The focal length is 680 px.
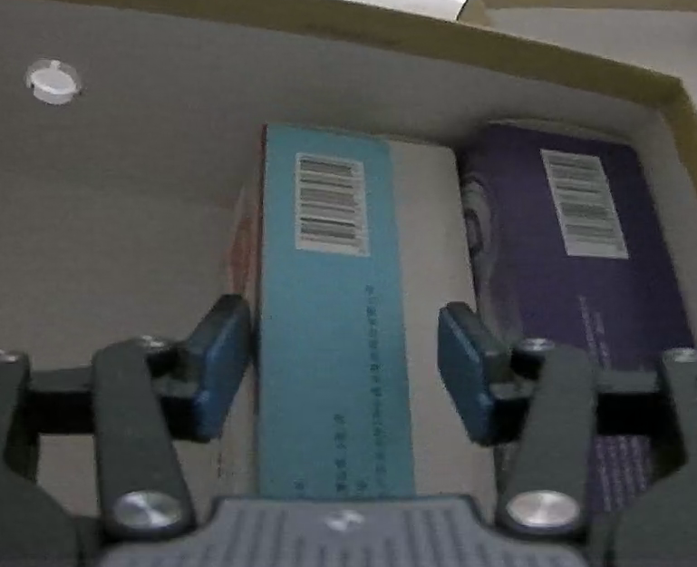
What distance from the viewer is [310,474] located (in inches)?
5.91

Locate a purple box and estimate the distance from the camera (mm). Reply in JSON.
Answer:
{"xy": [575, 266], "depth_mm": 194}

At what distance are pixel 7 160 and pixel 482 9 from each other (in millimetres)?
242

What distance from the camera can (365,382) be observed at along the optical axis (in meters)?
0.164

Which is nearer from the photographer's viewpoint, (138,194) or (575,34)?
(138,194)

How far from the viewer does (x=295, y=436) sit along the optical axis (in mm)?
153

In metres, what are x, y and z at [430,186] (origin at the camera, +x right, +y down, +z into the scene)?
(0.026, -0.031, 0.213)

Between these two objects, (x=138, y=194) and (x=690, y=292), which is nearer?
(x=690, y=292)

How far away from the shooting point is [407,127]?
8.54 inches

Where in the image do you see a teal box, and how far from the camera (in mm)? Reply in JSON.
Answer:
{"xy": [333, 283], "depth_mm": 173}

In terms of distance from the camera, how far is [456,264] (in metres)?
0.204

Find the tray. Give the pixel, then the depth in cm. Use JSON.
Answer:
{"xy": [614, 29], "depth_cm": 36.5}

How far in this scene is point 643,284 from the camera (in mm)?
199

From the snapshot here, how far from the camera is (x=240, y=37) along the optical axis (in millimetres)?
179

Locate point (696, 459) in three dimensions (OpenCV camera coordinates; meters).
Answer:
(0.040, 0.022, 0.070)

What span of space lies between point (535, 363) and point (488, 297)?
4.00 inches

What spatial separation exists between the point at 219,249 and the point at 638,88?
0.161 metres

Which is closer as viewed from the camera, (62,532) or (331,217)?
(62,532)

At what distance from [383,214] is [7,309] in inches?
5.20

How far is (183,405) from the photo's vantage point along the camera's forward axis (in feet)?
0.321
